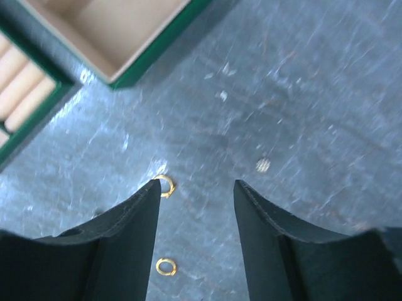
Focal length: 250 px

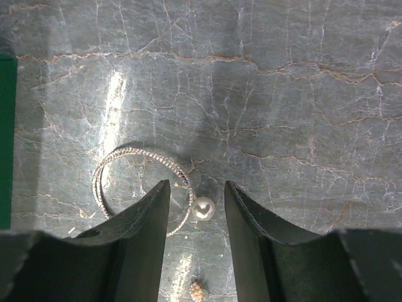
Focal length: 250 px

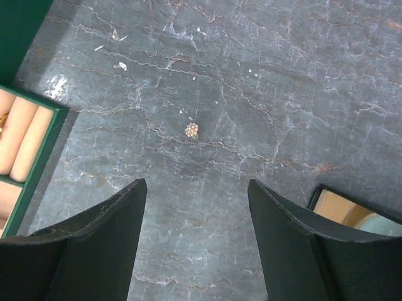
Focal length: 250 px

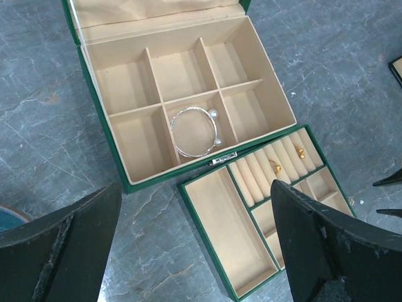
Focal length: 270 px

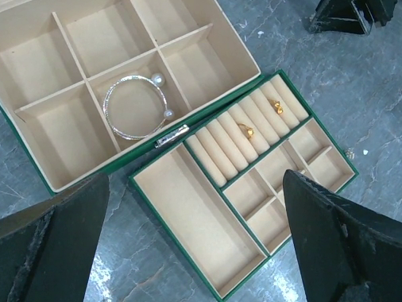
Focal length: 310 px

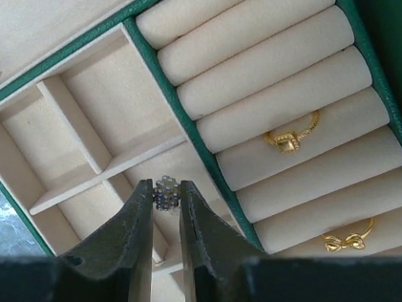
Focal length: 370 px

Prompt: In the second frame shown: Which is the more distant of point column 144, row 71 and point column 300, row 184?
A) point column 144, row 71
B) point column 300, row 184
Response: B) point column 300, row 184

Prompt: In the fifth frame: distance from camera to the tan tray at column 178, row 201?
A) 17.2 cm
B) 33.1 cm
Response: B) 33.1 cm

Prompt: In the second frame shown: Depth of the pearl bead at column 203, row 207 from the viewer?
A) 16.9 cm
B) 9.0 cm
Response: A) 16.9 cm

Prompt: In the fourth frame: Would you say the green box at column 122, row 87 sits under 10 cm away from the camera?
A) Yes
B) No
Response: B) No

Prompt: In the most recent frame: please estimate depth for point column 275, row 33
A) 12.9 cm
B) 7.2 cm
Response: A) 12.9 cm

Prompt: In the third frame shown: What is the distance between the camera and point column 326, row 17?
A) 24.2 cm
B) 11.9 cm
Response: A) 24.2 cm

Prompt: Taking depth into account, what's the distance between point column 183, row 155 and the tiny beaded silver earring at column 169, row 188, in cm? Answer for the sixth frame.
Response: 2.0 cm

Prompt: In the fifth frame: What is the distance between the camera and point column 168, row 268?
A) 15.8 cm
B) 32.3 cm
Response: B) 32.3 cm

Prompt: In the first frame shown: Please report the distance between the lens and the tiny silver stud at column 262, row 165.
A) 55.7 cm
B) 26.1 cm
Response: B) 26.1 cm

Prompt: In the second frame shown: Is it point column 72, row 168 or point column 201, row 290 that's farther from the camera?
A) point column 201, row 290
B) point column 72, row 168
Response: A) point column 201, row 290

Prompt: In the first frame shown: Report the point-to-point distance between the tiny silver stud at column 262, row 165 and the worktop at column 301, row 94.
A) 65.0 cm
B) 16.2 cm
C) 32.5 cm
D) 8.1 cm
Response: D) 8.1 cm

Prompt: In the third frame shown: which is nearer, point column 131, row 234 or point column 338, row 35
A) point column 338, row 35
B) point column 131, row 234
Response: B) point column 131, row 234

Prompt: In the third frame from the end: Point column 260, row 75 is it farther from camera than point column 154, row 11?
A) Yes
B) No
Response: A) Yes

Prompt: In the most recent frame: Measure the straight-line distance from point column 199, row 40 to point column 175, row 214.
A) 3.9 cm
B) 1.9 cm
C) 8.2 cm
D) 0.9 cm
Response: C) 8.2 cm

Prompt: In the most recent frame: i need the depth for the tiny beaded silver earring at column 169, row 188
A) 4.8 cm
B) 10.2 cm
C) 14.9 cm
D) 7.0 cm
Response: C) 14.9 cm

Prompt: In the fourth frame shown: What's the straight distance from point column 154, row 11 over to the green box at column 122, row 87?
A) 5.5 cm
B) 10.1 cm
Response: B) 10.1 cm

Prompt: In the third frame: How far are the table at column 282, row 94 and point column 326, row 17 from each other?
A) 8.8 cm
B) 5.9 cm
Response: A) 8.8 cm

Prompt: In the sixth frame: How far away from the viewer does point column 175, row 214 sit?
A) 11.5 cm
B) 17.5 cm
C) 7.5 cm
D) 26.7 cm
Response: B) 17.5 cm

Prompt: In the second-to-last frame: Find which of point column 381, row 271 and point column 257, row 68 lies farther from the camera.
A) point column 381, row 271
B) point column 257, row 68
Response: B) point column 257, row 68

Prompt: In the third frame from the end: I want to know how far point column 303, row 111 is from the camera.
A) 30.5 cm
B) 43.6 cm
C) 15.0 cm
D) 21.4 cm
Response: B) 43.6 cm

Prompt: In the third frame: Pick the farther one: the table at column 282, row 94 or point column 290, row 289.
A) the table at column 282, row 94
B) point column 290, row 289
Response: A) the table at column 282, row 94

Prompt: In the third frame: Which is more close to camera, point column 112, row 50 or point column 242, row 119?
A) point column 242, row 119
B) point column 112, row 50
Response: B) point column 112, row 50

